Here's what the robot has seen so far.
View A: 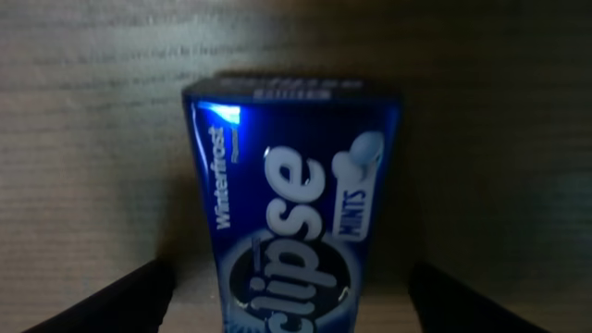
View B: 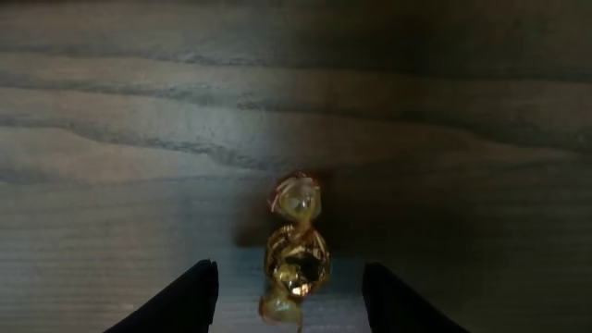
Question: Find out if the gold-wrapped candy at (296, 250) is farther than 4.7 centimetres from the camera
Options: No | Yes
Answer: Yes

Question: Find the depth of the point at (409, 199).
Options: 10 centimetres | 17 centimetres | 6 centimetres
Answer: 10 centimetres

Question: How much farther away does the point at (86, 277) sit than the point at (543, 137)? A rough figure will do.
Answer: 2 centimetres.

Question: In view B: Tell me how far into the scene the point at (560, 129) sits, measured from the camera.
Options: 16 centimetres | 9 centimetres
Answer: 9 centimetres

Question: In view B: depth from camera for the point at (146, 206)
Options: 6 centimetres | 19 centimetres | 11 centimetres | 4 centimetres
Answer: 11 centimetres

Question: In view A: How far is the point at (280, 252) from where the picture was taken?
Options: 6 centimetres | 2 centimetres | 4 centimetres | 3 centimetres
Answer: 6 centimetres

